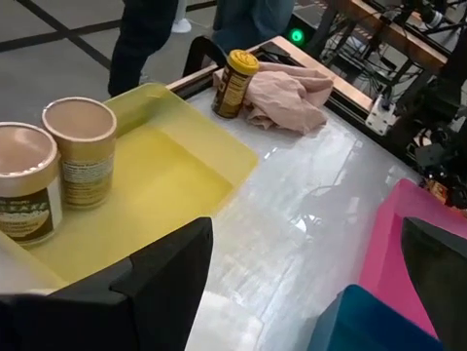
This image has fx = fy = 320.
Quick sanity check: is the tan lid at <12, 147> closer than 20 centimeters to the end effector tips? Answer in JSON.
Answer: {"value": false}
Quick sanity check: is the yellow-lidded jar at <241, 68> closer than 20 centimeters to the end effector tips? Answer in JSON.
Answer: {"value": false}
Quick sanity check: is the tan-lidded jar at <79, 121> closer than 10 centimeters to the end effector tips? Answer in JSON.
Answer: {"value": false}
